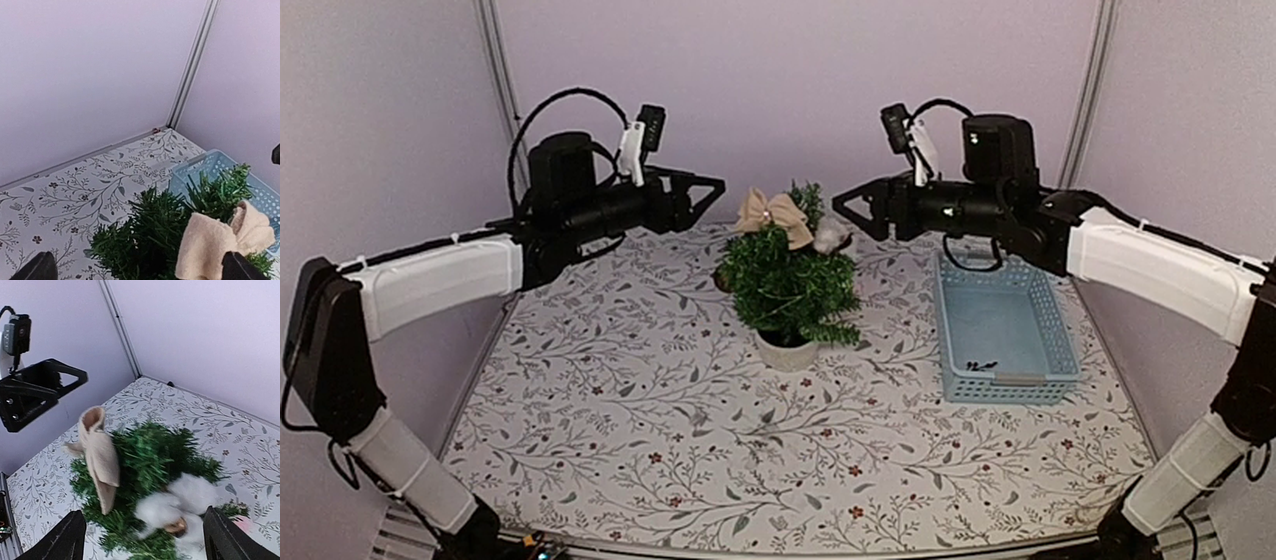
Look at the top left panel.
Query: Compute the distance along the gripper's forward axis from the finger tips to the bow at (x=217, y=250).
(A) 0.028 m
(B) 0.017 m
Result: A
Query: Does aligning the hand with the tree at (x=151, y=246) involve moving right?
(A) Yes
(B) No
Result: A
Query: How far from the camera would you say the tree at (x=151, y=246) is?
(A) 0.209 m
(B) 0.435 m
Result: A
Query: Is the gripper pointing at the bow at (x=217, y=250) tightly enough, meaning within 0.022 m?
(A) No
(B) Yes
Result: A
